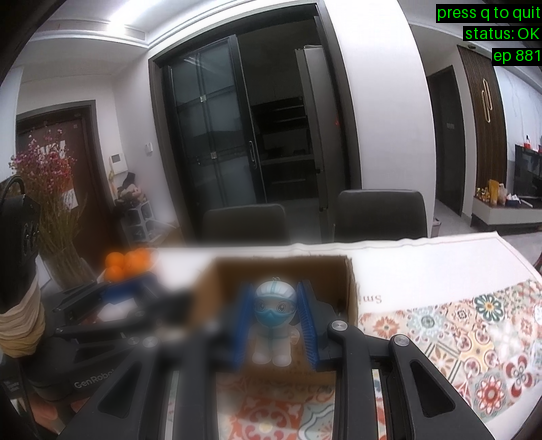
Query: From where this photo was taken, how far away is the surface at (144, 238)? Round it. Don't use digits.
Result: Six feet.
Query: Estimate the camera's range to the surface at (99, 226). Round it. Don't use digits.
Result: Five feet.
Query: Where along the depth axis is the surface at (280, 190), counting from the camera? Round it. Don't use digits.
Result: Eleven feet.
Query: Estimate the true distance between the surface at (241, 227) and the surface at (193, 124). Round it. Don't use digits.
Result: Four feet.
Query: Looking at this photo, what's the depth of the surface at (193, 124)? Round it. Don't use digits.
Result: Five feet.
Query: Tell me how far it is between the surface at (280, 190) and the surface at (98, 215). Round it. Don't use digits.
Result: Nine feet.
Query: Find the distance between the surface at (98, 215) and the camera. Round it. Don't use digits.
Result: Five feet.
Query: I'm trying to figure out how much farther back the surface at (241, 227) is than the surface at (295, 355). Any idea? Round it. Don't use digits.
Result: Two feet.
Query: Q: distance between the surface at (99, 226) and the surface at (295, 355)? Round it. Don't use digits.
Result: Seven feet.
